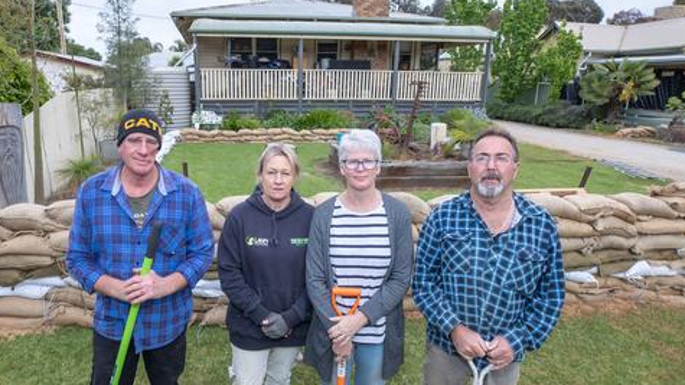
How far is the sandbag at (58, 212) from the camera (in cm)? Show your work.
Edges: (44, 212), (74, 212)
True size ≈ 23.7 cm
Size in the image = 74 - 44 = 30 px
Focal length ≈ 520 px
Depth = focal length · true size / size in the image = 520 · 23.7 / 30 = 410.8 cm
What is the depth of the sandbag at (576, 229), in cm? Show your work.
Edges: (557, 227), (597, 233)
True size ≈ 36.6 cm
Size in the image = √((597 - 557)² + (233 - 227)²) = 40 px
Depth = focal length · true size / size in the image = 520 · 36.6 / 40 = 475.8 cm
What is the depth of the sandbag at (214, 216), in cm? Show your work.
Edges: (208, 201), (218, 230)
True size ≈ 25.7 cm
Size in the image = √((218 - 208)² + (230 - 201)²) = 31 px
Depth = focal length · true size / size in the image = 520 · 25.7 / 31 = 431.1 cm
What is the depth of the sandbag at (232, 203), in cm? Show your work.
Edges: (222, 214), (246, 195)
True size ≈ 26.7 cm
Size in the image = √((246 - 222)² + (214 - 195)²) = 31 px
Depth = focal length · true size / size in the image = 520 · 26.7 / 31 = 447.9 cm
